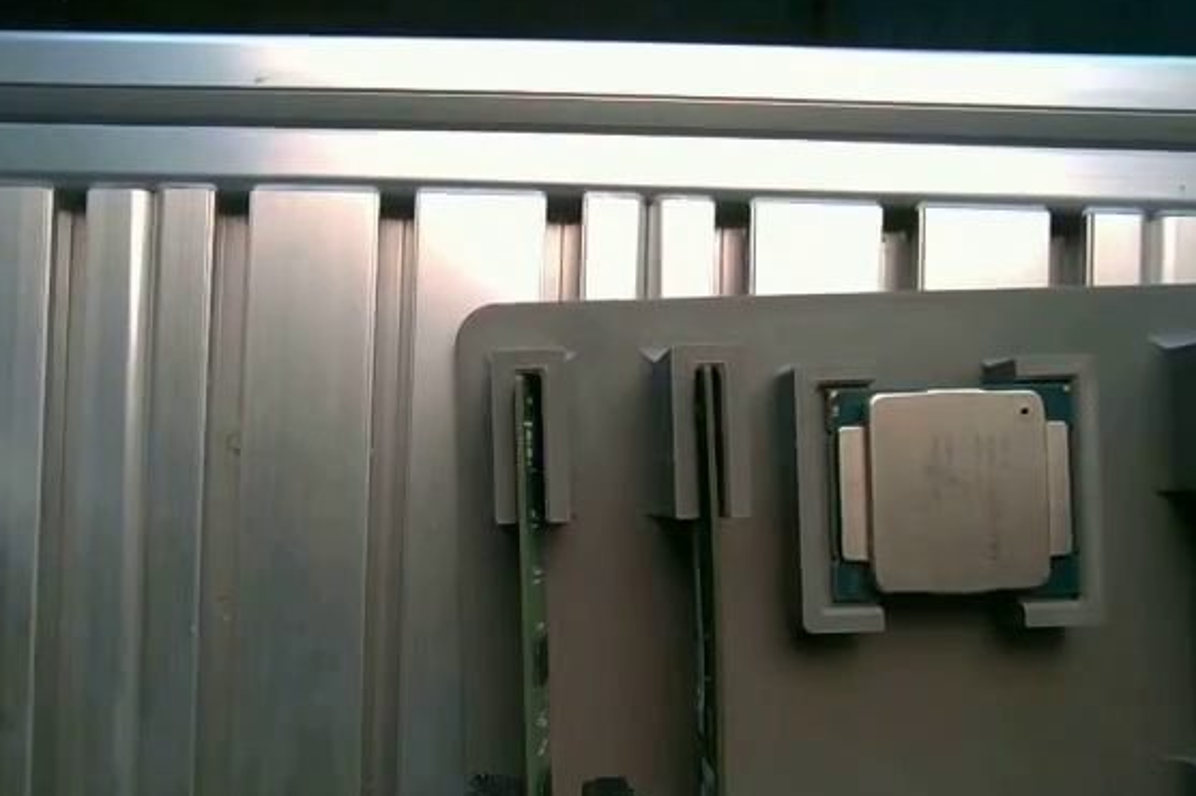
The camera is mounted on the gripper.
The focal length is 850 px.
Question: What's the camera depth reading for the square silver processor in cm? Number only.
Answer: 17.7

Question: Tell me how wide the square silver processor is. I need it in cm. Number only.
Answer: 3.8

